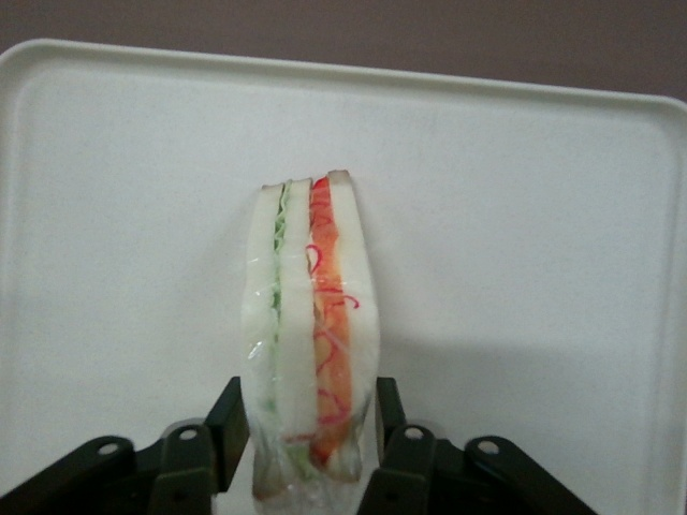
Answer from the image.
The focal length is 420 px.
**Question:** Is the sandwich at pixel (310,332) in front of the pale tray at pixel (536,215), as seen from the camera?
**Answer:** Yep

